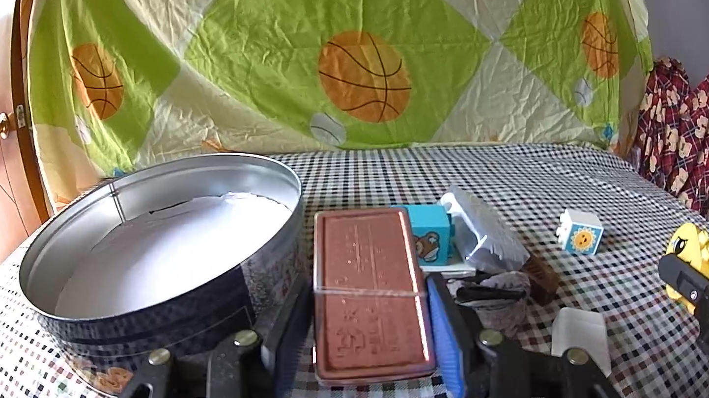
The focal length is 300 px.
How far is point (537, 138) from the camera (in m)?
0.548
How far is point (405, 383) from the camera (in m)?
0.143
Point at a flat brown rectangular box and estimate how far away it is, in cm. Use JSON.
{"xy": [370, 291], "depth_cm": 10.8}
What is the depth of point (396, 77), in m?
0.466
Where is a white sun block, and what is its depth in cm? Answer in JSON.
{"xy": [580, 232], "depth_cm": 23.3}
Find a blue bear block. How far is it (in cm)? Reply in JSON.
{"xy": [429, 235], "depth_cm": 18.8}
